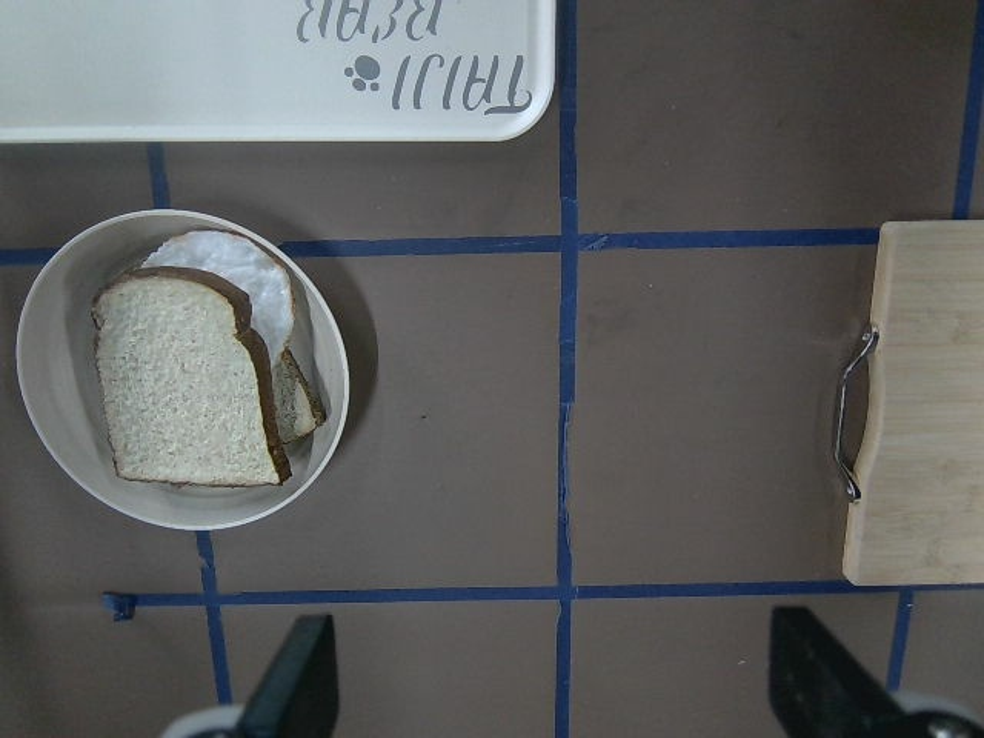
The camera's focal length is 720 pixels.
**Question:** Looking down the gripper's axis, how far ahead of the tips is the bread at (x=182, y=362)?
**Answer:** 26.0 cm

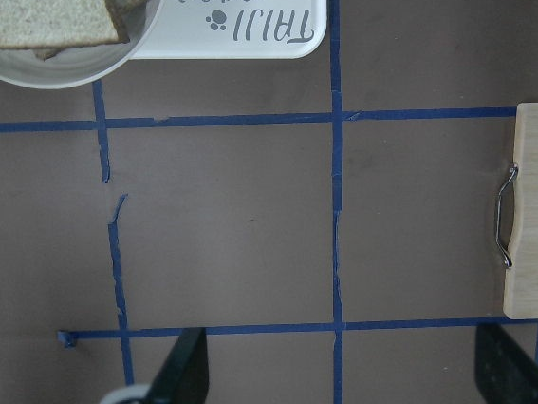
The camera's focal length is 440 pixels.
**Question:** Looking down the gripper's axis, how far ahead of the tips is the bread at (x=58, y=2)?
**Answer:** 16.8 cm

